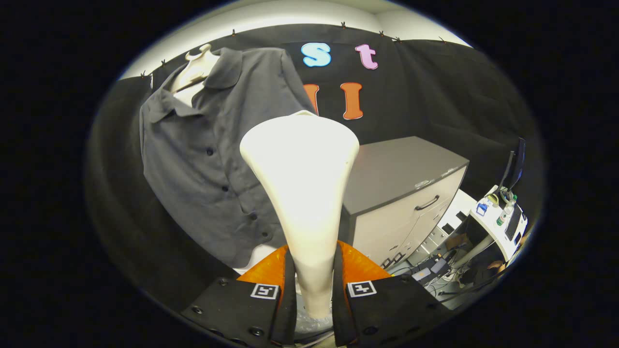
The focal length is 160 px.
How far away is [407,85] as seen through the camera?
0.902 m

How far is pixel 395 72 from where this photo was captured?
0.837 meters

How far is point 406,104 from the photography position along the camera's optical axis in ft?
3.313

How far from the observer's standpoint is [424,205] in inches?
14.90

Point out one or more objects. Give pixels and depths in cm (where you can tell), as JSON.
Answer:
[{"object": "grey cabinet", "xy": [406, 188]}, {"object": "dark grey shirt", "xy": [208, 159], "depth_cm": 27.0}, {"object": "cream garment steamer", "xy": [302, 174]}, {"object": "mannequin", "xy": [195, 73]}]

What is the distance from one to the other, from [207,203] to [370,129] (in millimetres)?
1144

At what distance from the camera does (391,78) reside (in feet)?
2.847

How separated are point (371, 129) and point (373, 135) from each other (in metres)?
0.056

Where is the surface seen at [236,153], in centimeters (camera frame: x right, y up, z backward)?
(-16.0, 5.3, -29.2)

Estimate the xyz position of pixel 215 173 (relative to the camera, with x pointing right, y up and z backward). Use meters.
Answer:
(-0.207, 0.007, -0.283)

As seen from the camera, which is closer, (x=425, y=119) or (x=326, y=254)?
(x=326, y=254)

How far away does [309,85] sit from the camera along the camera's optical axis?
0.810 metres

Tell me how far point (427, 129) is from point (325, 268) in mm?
1372

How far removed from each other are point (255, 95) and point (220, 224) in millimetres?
349

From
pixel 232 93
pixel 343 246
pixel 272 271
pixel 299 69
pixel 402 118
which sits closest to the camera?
pixel 272 271

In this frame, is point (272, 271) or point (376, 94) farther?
point (376, 94)

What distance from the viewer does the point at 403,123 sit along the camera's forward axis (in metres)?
1.104

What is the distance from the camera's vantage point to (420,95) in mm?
858
